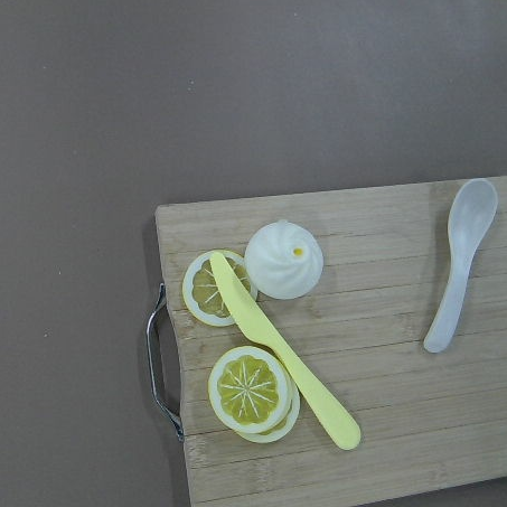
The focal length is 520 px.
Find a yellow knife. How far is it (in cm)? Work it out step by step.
Position in the image: (256, 327)
Edge pixels: (211, 267), (355, 447)
Size in the image = √((355 − 211)² + (447 − 267)²) = 231 px
Physical size ≈ 16.8 cm
Distance from the camera = focal length × physical size ÷ size in the image = 520 × 16.8 ÷ 231 = 37.8 cm
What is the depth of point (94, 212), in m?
0.419
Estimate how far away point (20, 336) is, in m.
0.387
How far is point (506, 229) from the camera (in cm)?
45.1
